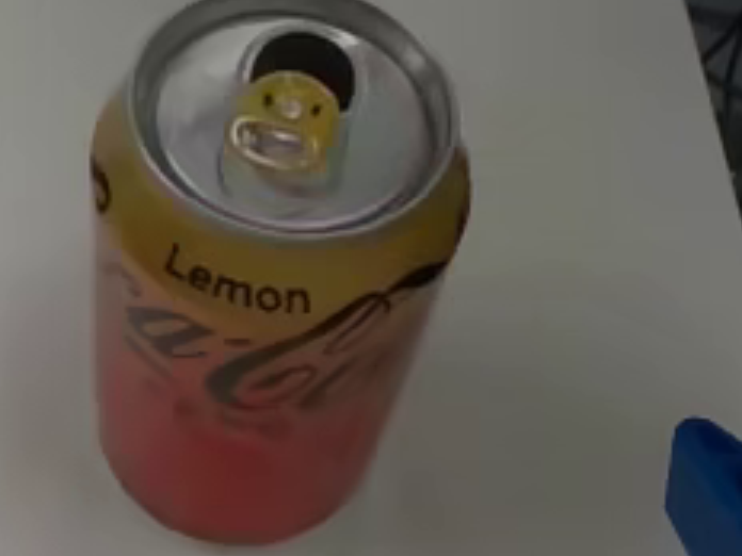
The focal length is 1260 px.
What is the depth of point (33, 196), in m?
0.343
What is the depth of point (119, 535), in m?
0.285
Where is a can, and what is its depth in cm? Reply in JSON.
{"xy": [273, 218], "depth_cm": 19.6}
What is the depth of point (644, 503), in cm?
29.9
